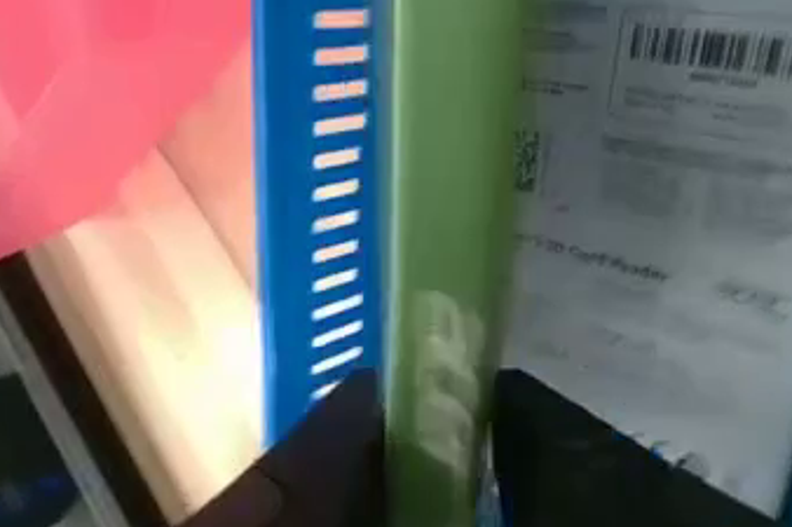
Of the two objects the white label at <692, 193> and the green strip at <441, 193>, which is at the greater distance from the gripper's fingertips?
The white label
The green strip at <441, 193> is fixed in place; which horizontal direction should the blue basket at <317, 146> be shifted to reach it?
Right
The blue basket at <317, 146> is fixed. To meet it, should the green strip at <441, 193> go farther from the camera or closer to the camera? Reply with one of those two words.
Farther
